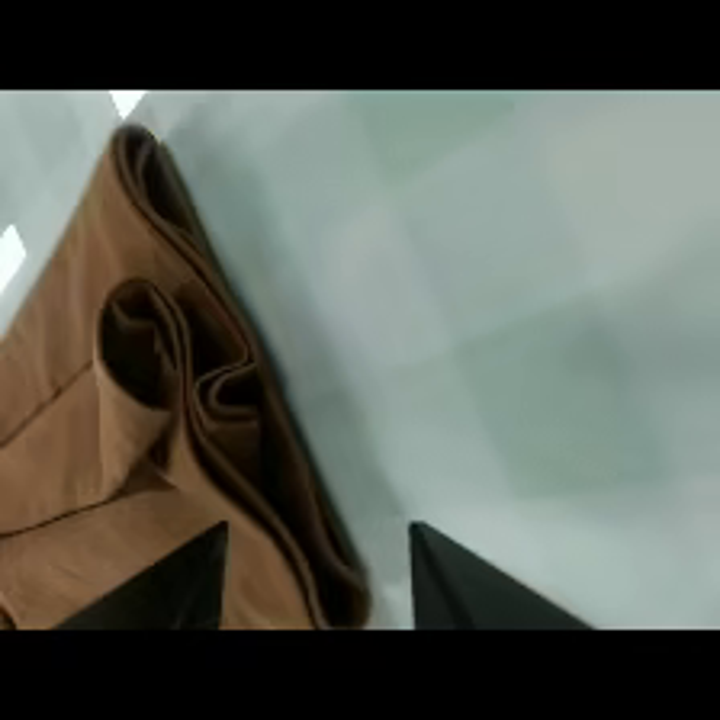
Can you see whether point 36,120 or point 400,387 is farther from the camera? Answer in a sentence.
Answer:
It would be point 36,120.
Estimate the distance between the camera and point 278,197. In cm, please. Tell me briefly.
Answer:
Close to 21.8 centimetres.
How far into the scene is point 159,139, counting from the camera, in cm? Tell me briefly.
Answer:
Maybe 24.9 centimetres.
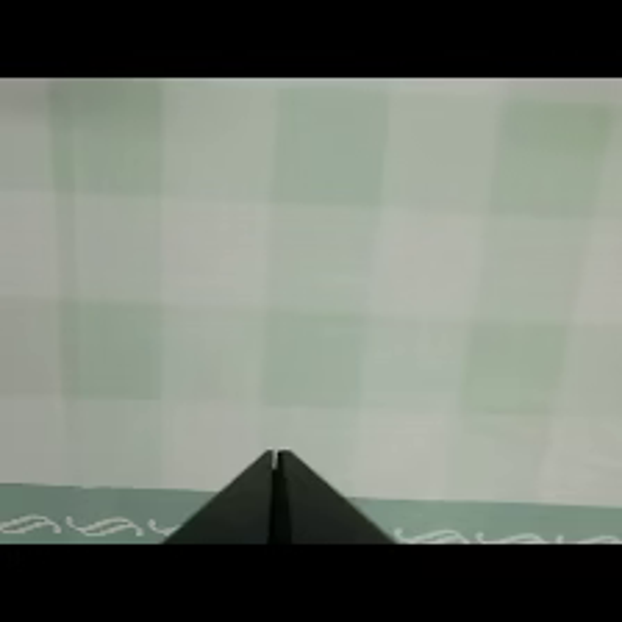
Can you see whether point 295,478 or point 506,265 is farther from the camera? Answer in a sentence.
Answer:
It would be point 506,265.
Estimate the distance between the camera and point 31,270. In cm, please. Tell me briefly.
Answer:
Close to 25.3 centimetres.
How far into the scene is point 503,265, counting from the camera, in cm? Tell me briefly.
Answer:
Maybe 25.6 centimetres.
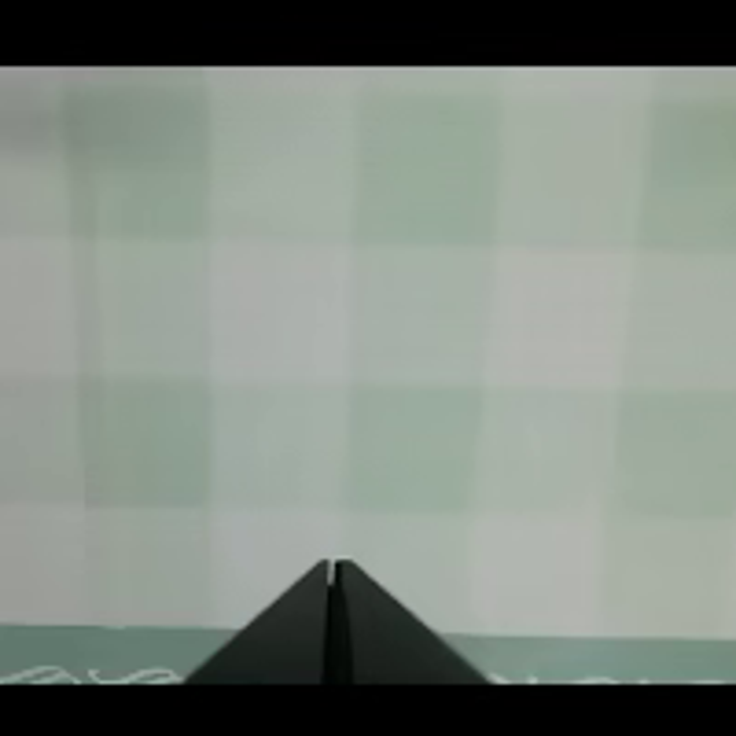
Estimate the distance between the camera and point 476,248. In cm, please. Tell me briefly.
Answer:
Close to 25.6 centimetres.
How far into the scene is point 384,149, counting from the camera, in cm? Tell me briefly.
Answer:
Maybe 25.0 centimetres.
